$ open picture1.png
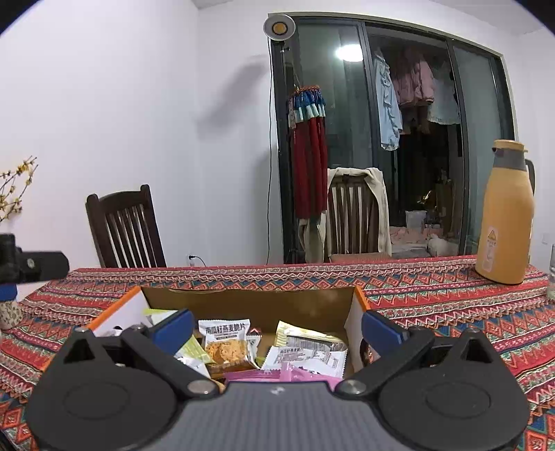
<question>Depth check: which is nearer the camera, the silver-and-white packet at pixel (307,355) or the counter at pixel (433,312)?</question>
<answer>Looks like the silver-and-white packet.</answer>
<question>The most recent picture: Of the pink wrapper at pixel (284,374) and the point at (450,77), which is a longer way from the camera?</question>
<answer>That would be the point at (450,77).</answer>
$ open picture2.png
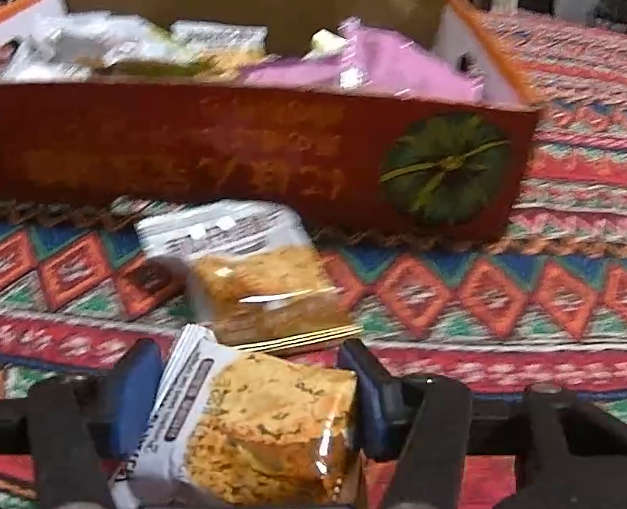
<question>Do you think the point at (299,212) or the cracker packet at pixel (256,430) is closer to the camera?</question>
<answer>The cracker packet at pixel (256,430).</answer>
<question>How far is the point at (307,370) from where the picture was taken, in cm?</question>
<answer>It's about 12 centimetres away.</answer>
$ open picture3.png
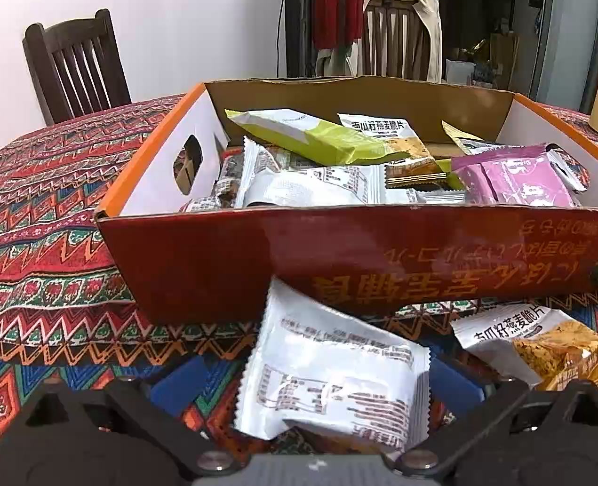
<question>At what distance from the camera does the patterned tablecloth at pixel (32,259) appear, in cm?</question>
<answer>It's roughly 22 centimetres from the lens.</answer>
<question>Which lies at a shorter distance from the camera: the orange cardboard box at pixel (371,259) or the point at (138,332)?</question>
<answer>It looks like the orange cardboard box at pixel (371,259) is nearer.</answer>
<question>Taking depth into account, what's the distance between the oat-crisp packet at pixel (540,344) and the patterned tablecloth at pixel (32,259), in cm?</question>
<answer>About 33 centimetres, straight-line.</answer>
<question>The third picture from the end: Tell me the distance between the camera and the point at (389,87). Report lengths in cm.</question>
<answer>Roughly 200 centimetres.</answer>
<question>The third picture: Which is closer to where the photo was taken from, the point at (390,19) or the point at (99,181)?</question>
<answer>Should be the point at (99,181).</answer>
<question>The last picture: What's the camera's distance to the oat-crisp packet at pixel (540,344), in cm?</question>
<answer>Somewhere near 12 centimetres.</answer>
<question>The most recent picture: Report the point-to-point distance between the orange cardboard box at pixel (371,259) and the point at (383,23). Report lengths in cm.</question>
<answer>Somewhere around 153 centimetres.</answer>
